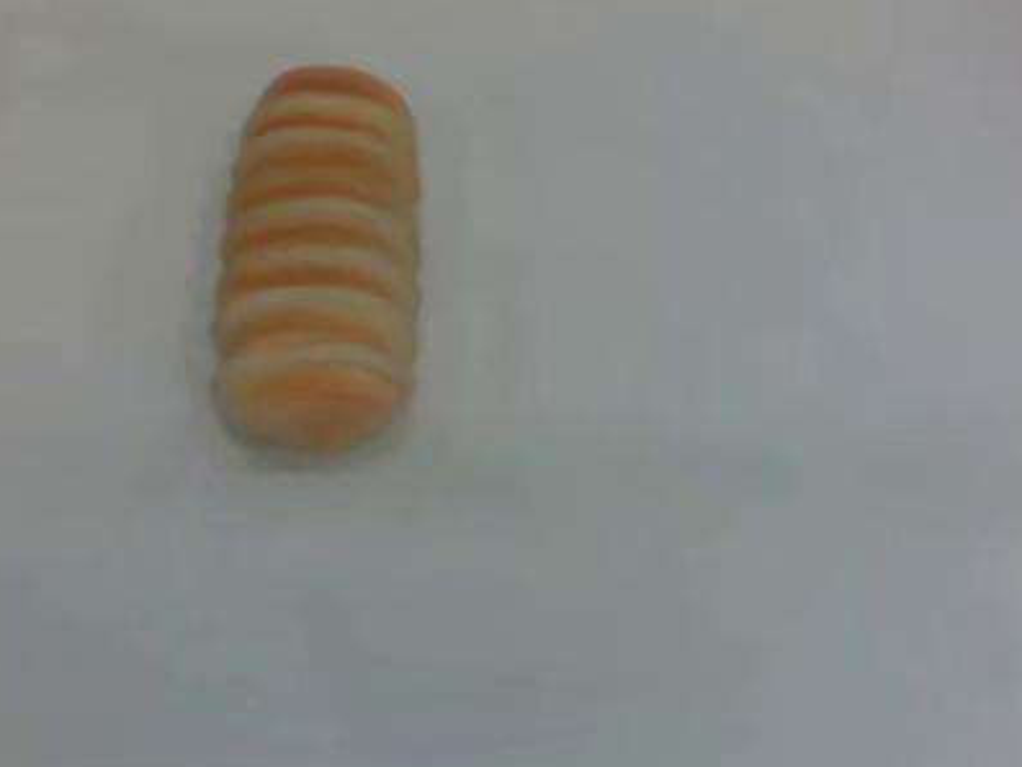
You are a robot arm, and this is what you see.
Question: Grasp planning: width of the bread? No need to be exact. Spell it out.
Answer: Six centimetres

